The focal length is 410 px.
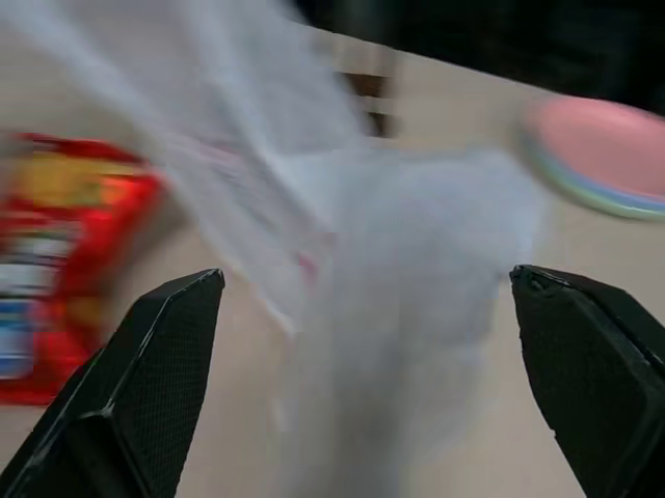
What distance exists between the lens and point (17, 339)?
0.219m

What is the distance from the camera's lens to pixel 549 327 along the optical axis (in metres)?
0.083

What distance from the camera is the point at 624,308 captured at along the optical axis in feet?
0.229

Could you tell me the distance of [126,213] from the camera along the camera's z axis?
0.871 ft

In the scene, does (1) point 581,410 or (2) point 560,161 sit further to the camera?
(2) point 560,161

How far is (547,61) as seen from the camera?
0.872 m

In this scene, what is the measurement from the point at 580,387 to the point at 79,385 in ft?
0.271

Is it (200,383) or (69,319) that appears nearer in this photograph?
(200,383)

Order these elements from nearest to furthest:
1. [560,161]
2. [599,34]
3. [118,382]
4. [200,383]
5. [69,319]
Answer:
[118,382] < [200,383] < [69,319] < [560,161] < [599,34]

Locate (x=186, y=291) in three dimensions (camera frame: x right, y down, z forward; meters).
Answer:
(-0.028, 0.008, 0.081)

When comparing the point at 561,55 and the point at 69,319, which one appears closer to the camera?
the point at 69,319

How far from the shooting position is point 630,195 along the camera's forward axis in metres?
0.355

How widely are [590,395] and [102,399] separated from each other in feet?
0.254

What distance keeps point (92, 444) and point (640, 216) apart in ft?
1.459

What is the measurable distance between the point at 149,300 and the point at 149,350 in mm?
13

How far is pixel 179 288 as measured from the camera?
3.17 inches

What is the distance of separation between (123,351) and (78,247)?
222mm

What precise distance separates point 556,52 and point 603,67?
102 millimetres

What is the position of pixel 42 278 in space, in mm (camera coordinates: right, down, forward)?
(-169, 17, 239)

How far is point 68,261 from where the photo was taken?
0.803 ft

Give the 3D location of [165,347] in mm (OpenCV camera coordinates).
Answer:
(-28, 17, 70)

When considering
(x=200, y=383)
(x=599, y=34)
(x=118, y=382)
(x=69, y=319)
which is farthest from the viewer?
(x=599, y=34)

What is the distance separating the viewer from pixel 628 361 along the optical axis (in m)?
0.061
